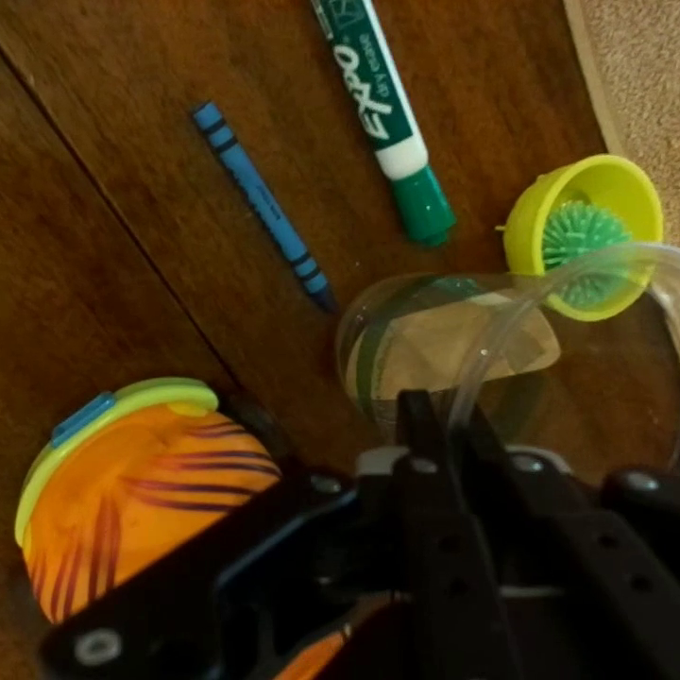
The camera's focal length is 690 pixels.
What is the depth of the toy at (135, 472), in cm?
19.1
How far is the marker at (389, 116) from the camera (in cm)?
22.1
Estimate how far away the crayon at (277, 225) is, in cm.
23.6
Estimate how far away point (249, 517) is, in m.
0.111
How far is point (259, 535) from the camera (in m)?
0.106
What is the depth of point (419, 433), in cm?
14.3
